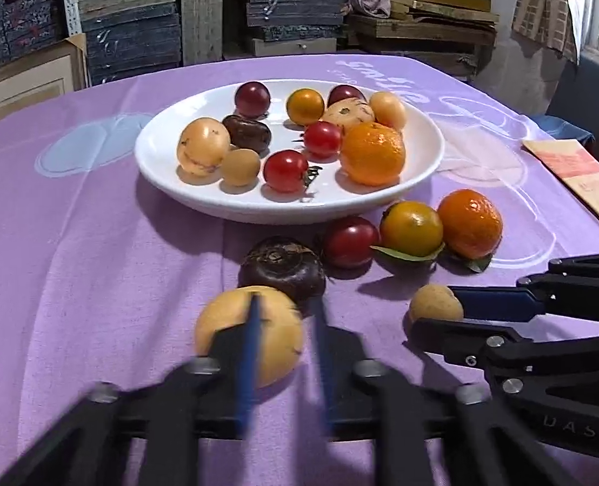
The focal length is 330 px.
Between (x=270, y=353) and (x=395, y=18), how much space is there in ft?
5.046

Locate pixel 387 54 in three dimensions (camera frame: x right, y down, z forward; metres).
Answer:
(0.389, -0.803, 1.229)

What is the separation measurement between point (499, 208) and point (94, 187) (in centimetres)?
36.0

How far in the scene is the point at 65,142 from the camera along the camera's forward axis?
33.1 centimetres

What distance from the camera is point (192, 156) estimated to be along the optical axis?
0.220m

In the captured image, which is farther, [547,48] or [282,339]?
[547,48]

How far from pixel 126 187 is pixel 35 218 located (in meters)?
0.093

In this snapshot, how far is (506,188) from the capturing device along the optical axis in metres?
0.272

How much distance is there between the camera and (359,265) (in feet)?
0.626

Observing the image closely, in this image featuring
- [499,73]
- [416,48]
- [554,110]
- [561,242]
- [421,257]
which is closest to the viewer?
[421,257]

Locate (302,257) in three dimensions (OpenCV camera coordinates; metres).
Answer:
(0.002, 0.008, 0.175)

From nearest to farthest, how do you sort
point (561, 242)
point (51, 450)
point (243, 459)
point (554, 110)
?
point (51, 450), point (243, 459), point (561, 242), point (554, 110)

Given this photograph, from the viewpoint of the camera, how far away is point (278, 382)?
0.147 meters

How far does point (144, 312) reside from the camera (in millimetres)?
170

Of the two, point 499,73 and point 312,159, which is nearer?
point 312,159

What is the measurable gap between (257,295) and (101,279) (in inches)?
4.83

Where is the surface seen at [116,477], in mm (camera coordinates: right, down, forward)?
(-39, 53, 51)

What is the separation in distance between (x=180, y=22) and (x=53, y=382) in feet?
4.386

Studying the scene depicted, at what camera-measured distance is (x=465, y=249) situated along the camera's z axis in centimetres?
18.8

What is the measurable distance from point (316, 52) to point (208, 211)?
1294 mm

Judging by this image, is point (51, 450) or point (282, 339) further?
point (282, 339)

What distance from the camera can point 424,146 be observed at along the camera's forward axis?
256 mm

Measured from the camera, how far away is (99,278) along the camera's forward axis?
18.5 centimetres
